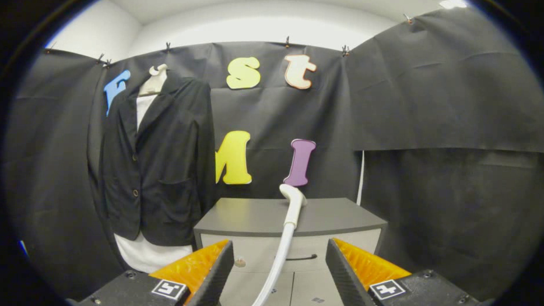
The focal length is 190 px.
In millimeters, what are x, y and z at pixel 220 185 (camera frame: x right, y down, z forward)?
(-277, 192, 986)

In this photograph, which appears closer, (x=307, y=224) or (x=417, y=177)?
(x=307, y=224)

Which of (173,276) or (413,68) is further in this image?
(413,68)

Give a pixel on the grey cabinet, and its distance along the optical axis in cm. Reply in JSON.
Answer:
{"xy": [313, 215], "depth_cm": 53.1}

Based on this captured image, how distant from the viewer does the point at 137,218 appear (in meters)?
0.448

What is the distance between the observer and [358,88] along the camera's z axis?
0.959 meters

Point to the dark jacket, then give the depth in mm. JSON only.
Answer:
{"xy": [158, 157], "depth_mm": 502}

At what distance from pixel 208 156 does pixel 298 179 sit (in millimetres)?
642

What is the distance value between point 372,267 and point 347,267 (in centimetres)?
1.6

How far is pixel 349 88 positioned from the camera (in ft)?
3.481

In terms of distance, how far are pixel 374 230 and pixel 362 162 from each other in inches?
27.28

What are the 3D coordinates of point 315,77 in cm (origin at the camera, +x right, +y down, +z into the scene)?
(25.2, -53.3, 106.4)

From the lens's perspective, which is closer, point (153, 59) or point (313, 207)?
point (313, 207)

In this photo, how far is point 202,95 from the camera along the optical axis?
563mm

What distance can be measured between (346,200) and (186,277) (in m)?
0.694

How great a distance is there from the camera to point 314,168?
110.5 cm

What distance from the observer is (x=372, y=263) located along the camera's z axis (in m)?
0.086

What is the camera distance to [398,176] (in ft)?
2.448

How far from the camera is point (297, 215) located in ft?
1.547
